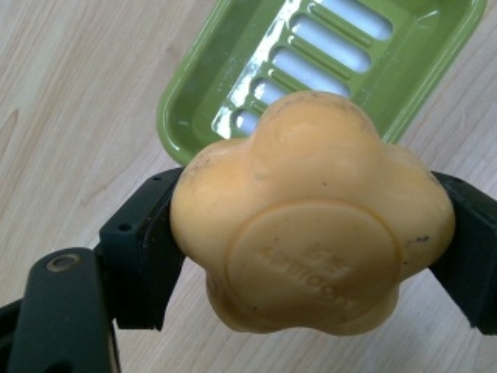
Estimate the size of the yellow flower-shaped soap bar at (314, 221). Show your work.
True span ≈ 5.4 cm
Edge pixels: (208, 291), (415, 156)
Apparent span = √((415 - 208)² + (291 - 156)²) = 247 px
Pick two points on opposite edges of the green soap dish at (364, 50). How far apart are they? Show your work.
True span ≈ 10.7 cm
Edge pixels: (171, 82), (437, 82)
Apparent span = 437 - 171 = 266 px
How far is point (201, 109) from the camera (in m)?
0.157
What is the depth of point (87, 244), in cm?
18.8
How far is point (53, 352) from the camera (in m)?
0.047
